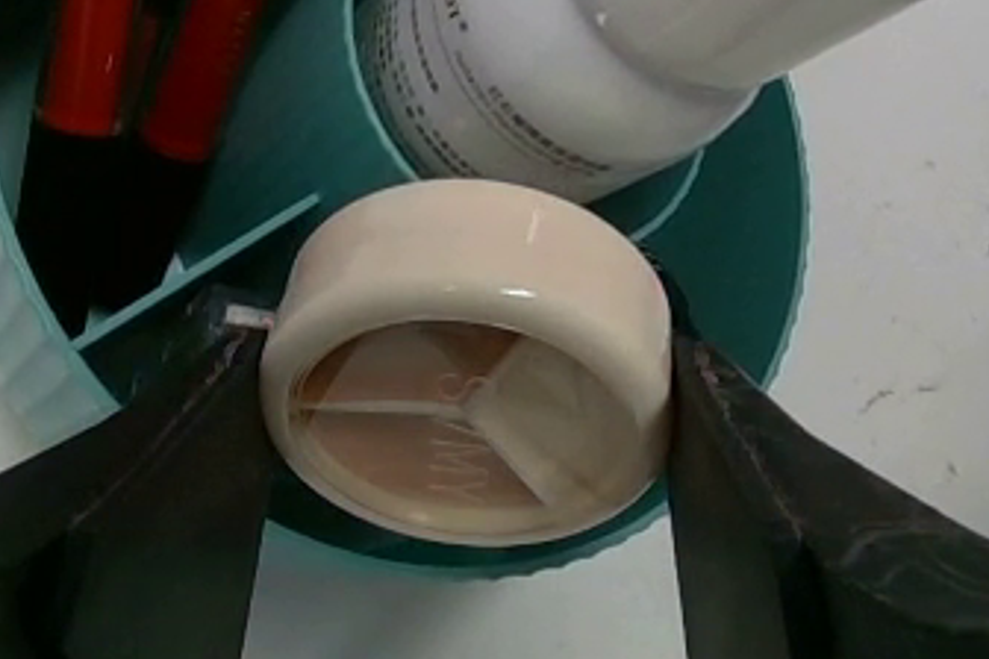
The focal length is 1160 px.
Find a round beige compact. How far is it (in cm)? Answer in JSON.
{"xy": [478, 413], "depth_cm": 14.0}
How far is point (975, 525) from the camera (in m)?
0.36
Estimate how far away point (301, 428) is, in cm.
14.0
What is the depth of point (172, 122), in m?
0.19
